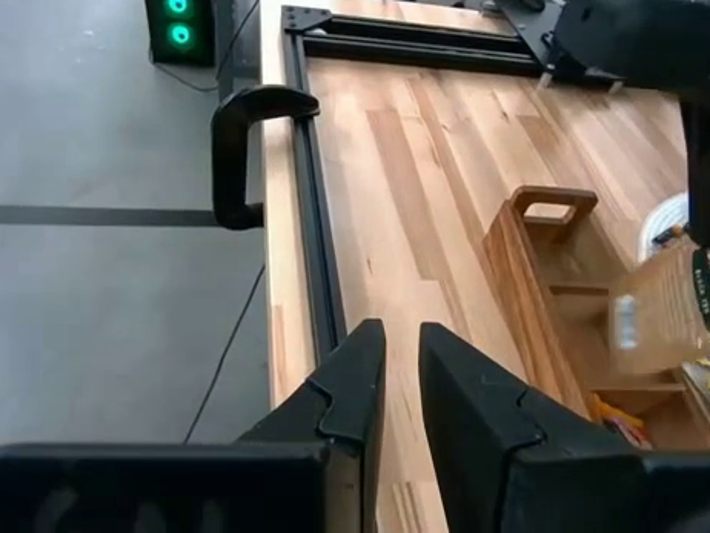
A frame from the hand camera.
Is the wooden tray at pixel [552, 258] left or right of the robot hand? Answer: right
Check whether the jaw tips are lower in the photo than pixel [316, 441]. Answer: no
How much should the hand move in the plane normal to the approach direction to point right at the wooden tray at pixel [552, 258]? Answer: right 5.8 inches; down 3.4 inches
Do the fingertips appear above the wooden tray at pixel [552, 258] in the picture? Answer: no
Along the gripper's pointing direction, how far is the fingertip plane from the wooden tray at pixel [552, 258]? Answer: 11.9 inches
